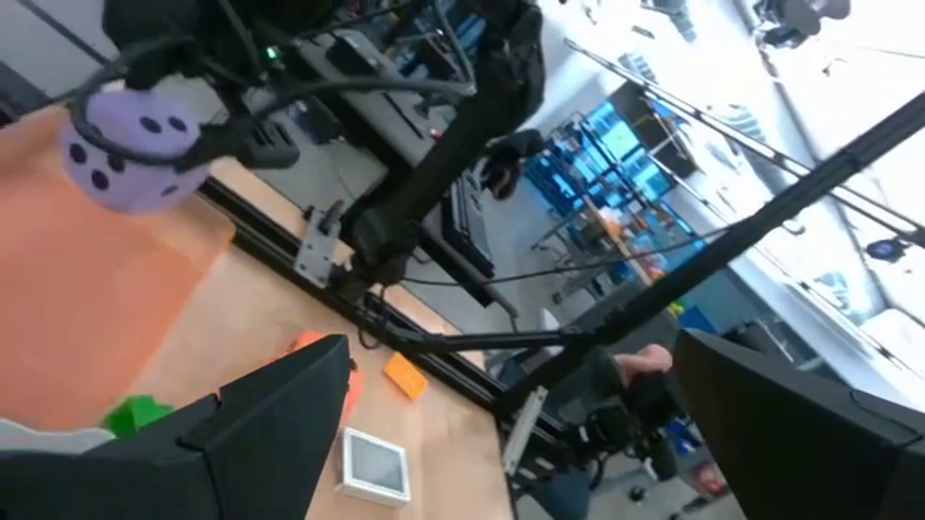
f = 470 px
Measured sideways from the fingers, the position of the purple die is 27 cm left.
Measured along the approach axis, the fingertips are short of the purple die by 29 cm.
